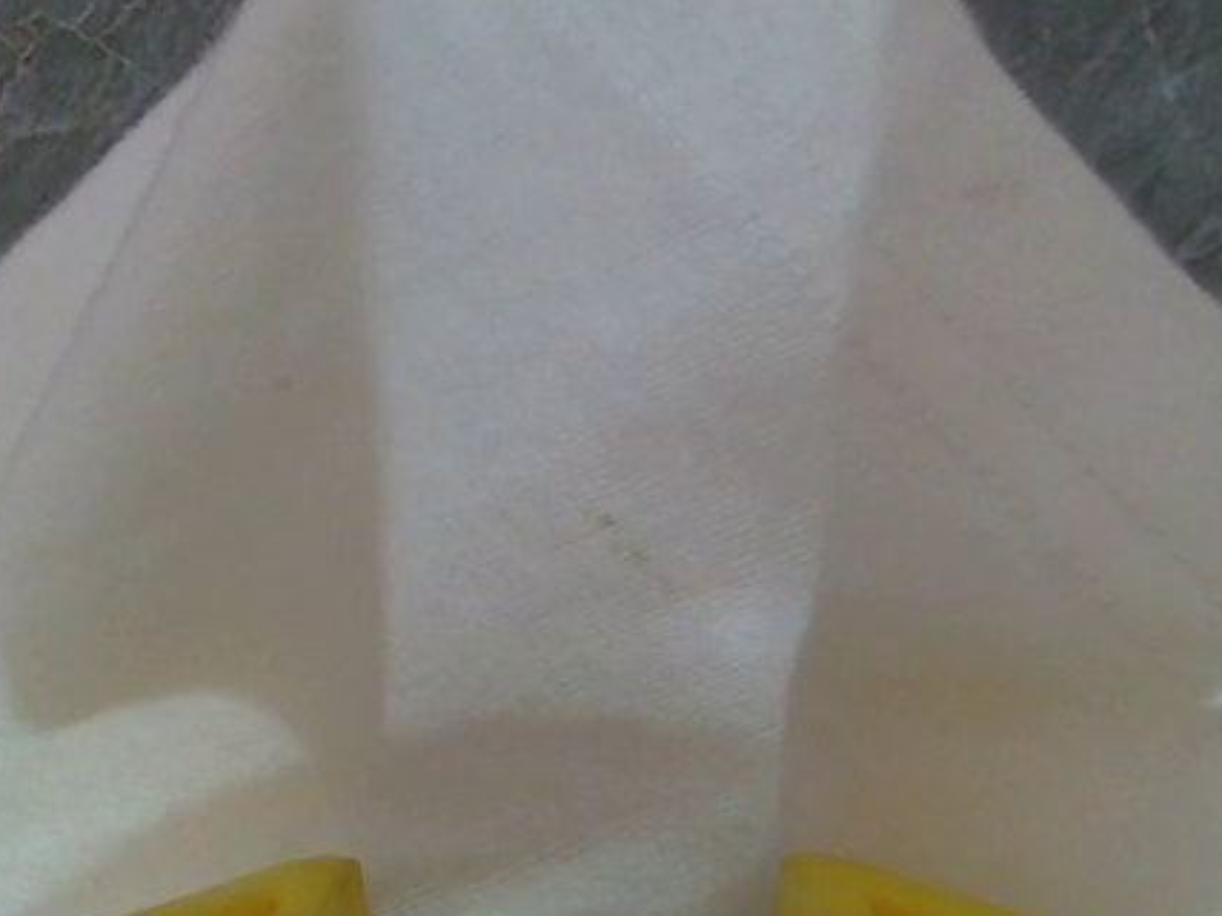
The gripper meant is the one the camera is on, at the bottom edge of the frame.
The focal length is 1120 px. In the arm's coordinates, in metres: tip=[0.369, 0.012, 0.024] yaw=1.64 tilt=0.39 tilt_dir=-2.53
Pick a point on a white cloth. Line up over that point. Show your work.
White cloth: pixel (596, 436)
Going straight down, the gripper lands at: (589, 862)
Gap right in the picture ≈ 0.001 m
Gap up in the picture ≈ 0.039 m
Picture right, in the arm's axes = (cos(yaw), sin(yaw)) = (cos(1.64), sin(1.64)) = (-0.069, 0.998)
Picture up, in the arm's axes = (-sin(yaw), cos(yaw)) = (-0.998, -0.069)
Move = gap right × picture right + gap up × picture up = 0.001 × (-0.069, 0.998) + 0.039 × (-0.998, -0.069) = (-0.039, -0.002) m
Goal = tip + move = (0.369, 0.012) + (-0.039, -0.002) = (0.330, 0.010) m
Distance to move = √((-0.039)² + (-0.002)²) = 0.039 m
Lined up to begin with (within 0.02 m)? 0.039 ≥ 0.02, so no
